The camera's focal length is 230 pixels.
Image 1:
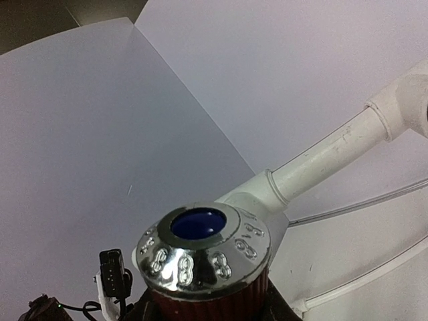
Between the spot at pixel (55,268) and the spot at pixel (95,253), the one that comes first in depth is the spot at pixel (55,268).
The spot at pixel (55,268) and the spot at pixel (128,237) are 7.0 inches apart.
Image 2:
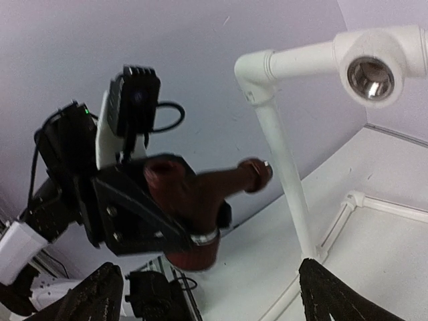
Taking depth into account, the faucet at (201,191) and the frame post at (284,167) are 6.1 inches apart.
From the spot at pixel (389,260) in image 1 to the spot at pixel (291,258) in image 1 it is 12.1 inches.
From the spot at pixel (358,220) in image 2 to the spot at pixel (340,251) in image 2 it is 3.4 inches.
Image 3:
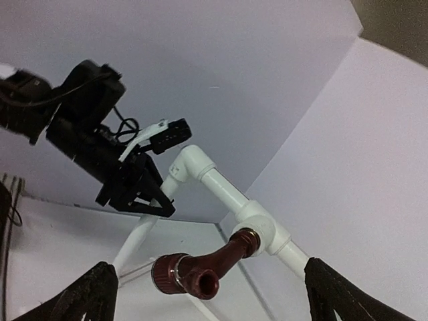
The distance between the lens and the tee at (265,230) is 8.7 inches.
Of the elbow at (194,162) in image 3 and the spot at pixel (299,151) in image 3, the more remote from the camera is the spot at pixel (299,151) in image 3.
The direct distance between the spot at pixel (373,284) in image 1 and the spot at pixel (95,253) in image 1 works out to 22.9 inches.
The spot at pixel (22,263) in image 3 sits 13.4 inches from the camera.
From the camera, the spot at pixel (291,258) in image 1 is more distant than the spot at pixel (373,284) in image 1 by 10.6 inches.
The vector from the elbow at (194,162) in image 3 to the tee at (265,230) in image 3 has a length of 4.7 inches.
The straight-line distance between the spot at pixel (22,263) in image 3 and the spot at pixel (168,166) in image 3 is 18.0 inches.
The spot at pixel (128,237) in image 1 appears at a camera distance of 18.5 inches.
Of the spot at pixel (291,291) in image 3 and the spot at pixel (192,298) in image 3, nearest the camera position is the spot at pixel (192,298) in image 3.
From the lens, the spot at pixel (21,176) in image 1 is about 14.6 inches away.
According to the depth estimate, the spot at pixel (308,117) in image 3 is 29.0 inches from the camera.
